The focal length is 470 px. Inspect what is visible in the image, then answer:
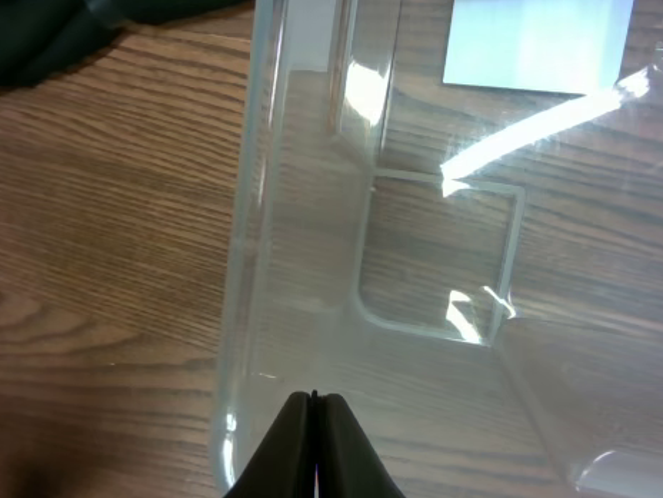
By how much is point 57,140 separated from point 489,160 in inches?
8.94

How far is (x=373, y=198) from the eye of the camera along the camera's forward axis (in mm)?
228

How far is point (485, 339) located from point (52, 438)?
0.265 metres

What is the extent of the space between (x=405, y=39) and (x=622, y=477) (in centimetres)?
23.6

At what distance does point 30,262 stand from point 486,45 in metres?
0.270

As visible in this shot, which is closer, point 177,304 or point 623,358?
point 623,358

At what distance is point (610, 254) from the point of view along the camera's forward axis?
0.707 ft

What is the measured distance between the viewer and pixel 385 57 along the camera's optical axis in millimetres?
217

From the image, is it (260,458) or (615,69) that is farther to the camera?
(615,69)

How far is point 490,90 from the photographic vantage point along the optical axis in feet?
0.698

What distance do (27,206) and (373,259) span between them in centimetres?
19.9

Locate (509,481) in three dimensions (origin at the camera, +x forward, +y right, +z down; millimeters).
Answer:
(240, 91, 119)

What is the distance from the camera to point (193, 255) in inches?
9.71

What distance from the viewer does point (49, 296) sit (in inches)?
10.42

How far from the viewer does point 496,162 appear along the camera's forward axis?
21.7 cm

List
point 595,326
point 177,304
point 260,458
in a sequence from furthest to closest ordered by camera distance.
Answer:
point 177,304 → point 595,326 → point 260,458

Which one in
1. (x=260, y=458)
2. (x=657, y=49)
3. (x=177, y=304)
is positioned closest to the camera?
(x=260, y=458)

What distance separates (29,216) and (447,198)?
232mm

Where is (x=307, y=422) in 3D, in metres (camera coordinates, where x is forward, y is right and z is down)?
(0.079, -0.004, 0.030)

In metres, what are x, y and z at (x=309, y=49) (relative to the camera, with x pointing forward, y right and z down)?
(0.222, -0.011, -0.096)

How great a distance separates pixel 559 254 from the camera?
21.9 centimetres

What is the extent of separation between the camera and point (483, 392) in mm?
235

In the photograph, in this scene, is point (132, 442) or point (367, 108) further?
point (132, 442)
